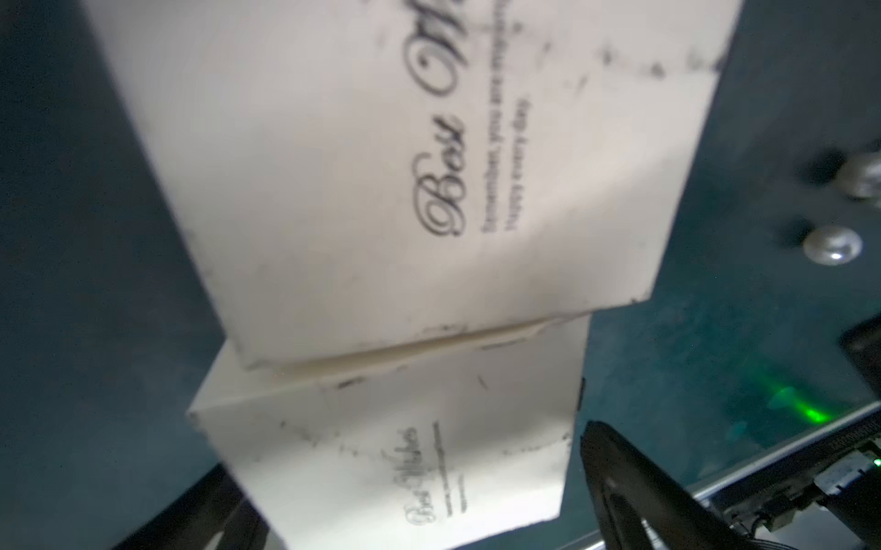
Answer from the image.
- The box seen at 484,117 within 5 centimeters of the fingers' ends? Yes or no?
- No
